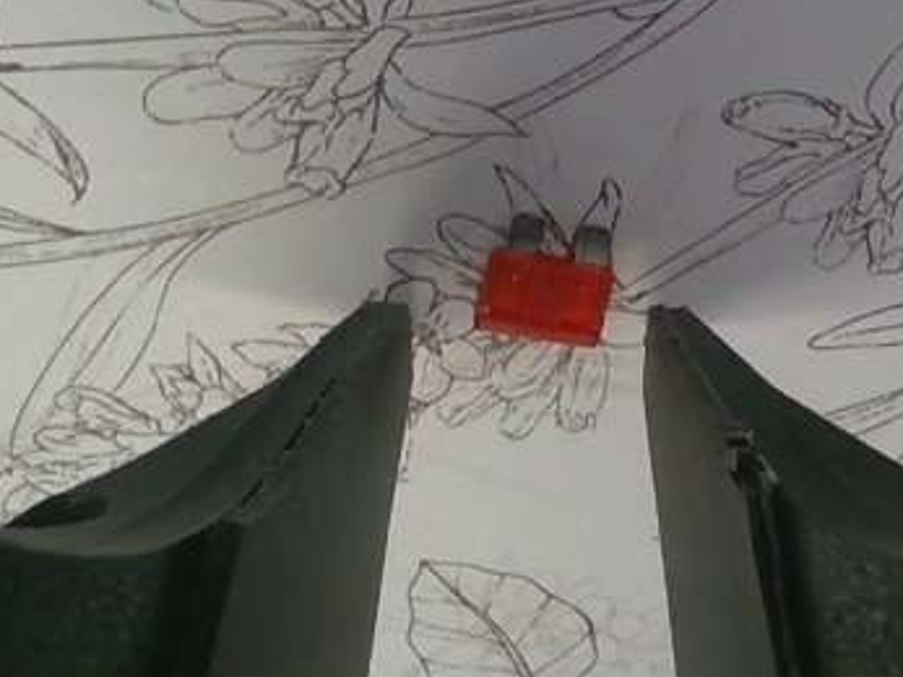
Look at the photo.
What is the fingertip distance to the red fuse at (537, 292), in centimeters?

Approx. 0.8 centimeters

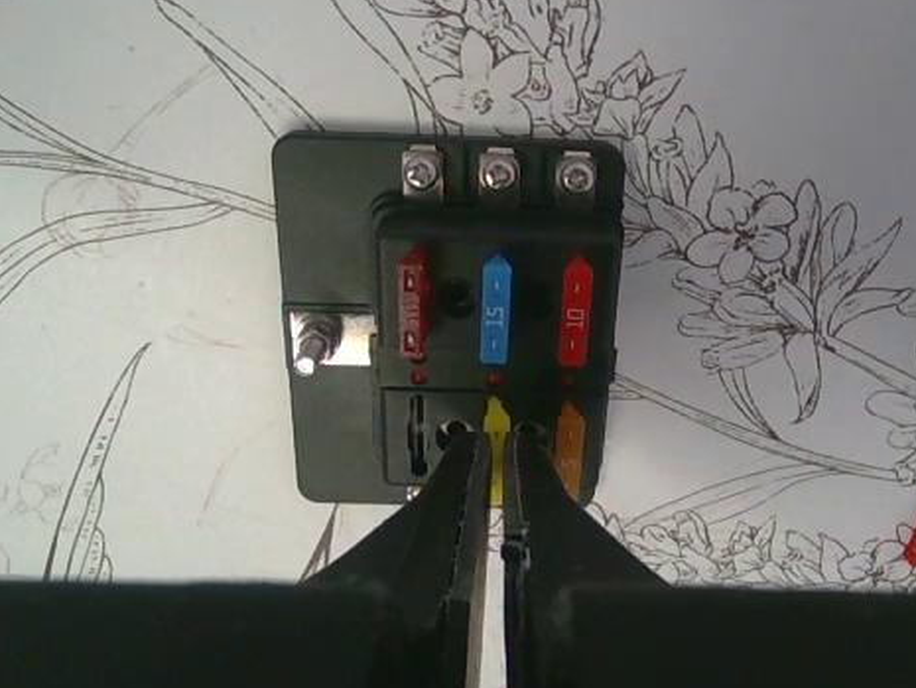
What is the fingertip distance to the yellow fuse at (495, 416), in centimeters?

Approx. 1.0 centimeters

